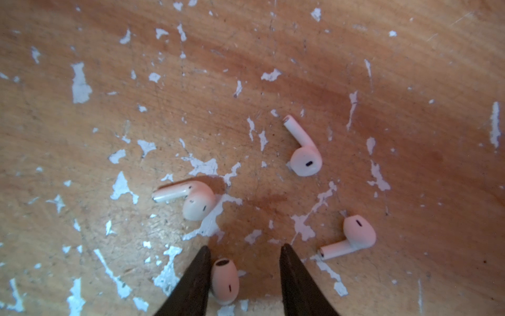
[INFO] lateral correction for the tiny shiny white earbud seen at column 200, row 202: left
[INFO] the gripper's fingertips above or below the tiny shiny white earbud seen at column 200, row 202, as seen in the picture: below
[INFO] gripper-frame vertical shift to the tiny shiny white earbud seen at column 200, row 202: up 0.03 m
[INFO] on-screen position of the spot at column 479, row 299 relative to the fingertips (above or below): below
